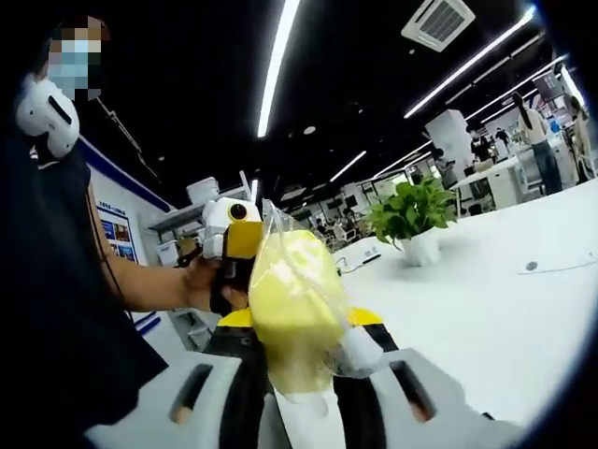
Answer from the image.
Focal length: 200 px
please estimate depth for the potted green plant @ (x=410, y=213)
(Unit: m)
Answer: 0.575
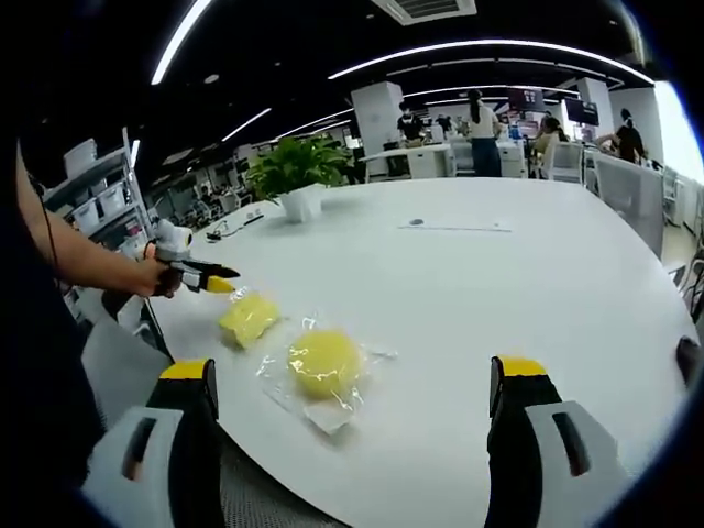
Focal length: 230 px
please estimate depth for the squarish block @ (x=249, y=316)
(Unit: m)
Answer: 0.331
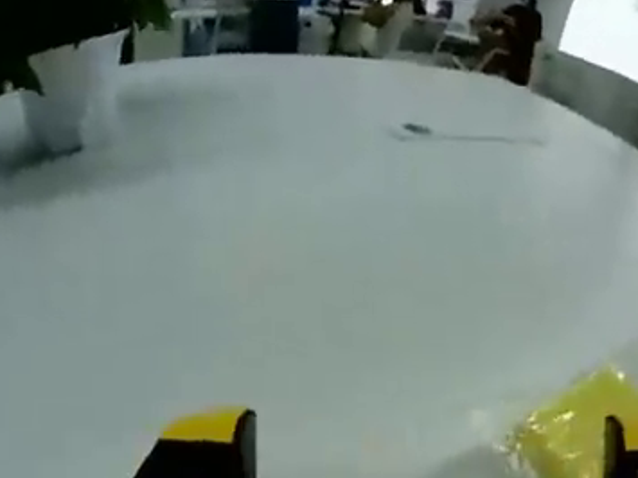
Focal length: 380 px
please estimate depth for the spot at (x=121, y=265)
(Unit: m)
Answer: 0.241
